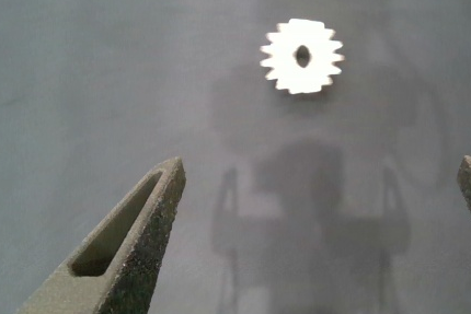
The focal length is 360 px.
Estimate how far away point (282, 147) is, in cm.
23.4
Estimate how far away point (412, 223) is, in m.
0.240
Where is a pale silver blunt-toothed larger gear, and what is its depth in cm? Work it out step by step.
Location: (307, 34)
Edge pixels: (302, 20), (302, 92)
Size in pixels = 92 - 20 = 72 px
True size ≈ 4.0 cm
Depth = focal length × true size / size in pixels = 360 × 4.0 / 72 = 20.0 cm
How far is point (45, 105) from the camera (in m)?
0.230
